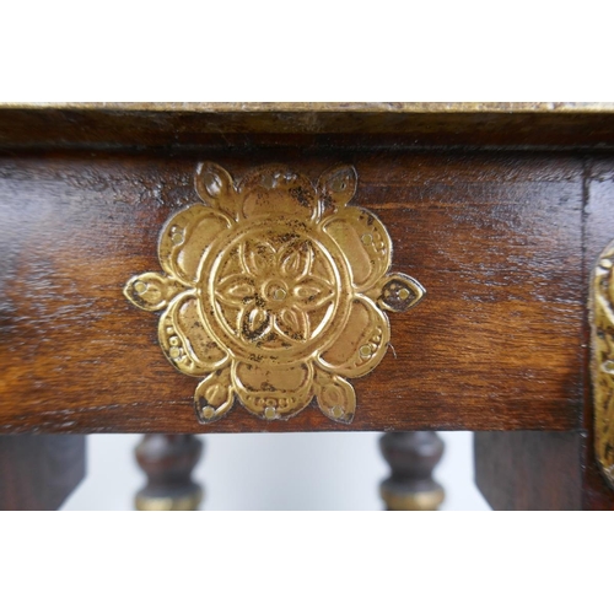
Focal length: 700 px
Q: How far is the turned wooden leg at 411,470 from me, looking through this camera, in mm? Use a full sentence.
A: Looking through the camera, the turned wooden leg at 411,470 is about 209 millimeters away.
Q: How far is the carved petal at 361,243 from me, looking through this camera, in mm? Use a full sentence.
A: Looking through the camera, the carved petal at 361,243 is about 146 millimeters away.
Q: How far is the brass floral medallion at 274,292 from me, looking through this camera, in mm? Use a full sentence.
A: Looking through the camera, the brass floral medallion at 274,292 is about 146 millimeters away.
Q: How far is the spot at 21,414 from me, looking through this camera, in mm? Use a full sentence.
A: Looking through the camera, the spot at 21,414 is about 147 millimeters away.
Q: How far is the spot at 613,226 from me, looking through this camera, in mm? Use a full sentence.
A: Looking through the camera, the spot at 613,226 is about 146 millimeters away.
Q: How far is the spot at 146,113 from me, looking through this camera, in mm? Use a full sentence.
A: Looking through the camera, the spot at 146,113 is about 131 millimeters away.
